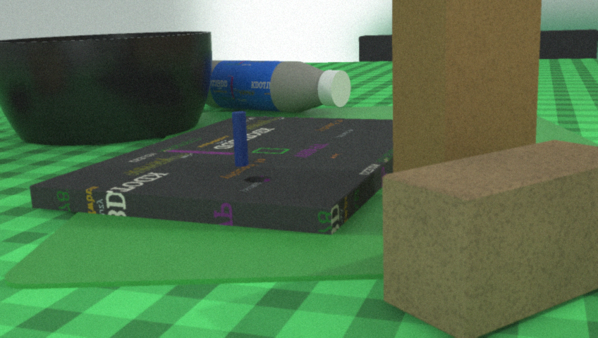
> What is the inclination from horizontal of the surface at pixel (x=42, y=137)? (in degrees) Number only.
62
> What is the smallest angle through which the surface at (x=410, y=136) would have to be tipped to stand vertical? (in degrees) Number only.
0
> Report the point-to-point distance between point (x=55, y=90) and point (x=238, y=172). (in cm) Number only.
19.2
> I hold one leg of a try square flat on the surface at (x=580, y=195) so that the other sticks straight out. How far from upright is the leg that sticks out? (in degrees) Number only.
90
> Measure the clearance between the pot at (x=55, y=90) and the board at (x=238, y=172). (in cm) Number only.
3.1
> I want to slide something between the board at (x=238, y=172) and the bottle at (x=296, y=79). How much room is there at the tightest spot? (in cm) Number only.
6.7
